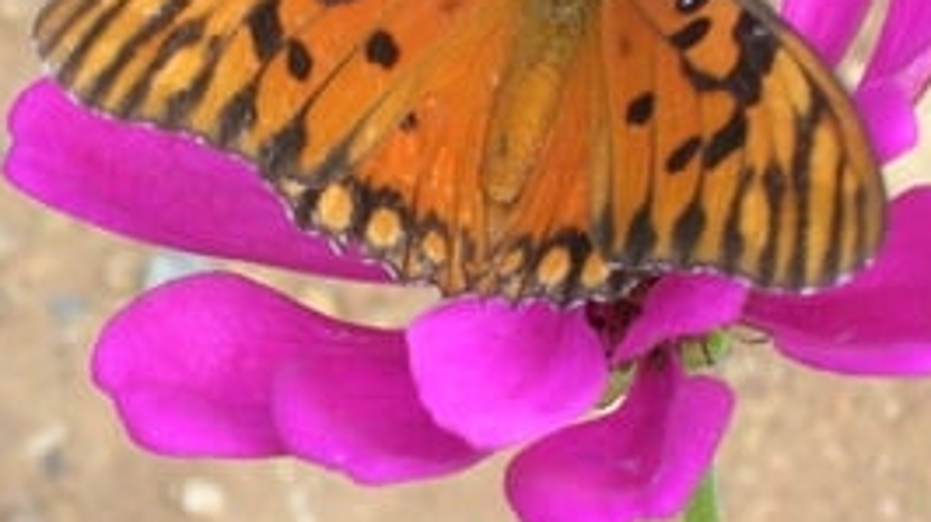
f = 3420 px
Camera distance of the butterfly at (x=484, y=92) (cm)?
28.5

